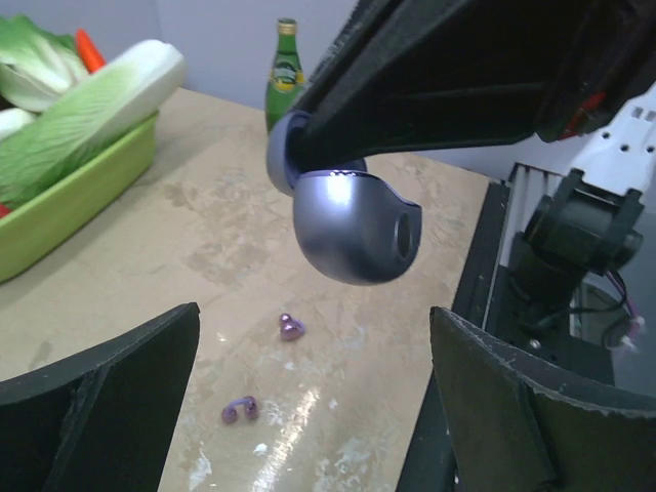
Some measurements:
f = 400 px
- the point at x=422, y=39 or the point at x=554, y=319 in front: The point at x=422, y=39
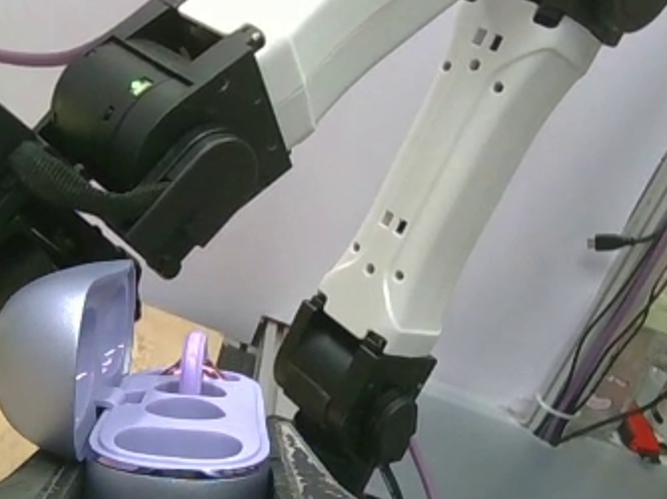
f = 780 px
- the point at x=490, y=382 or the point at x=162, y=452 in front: The point at x=162, y=452
